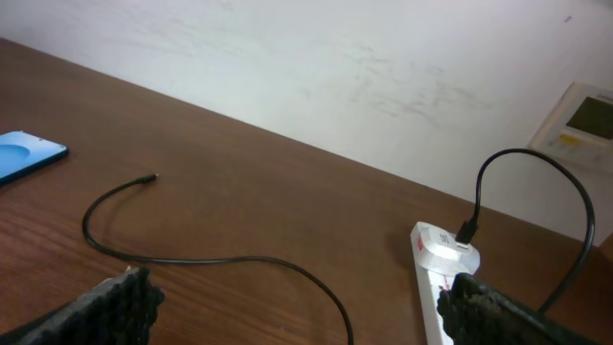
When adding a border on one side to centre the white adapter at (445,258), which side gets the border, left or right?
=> right
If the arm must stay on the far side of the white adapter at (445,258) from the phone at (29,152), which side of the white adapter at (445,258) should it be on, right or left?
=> right
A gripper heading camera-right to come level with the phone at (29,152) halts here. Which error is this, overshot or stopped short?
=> overshot
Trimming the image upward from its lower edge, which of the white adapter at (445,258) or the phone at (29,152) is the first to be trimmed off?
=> the white adapter
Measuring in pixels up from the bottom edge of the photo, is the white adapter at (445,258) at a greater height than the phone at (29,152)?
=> no
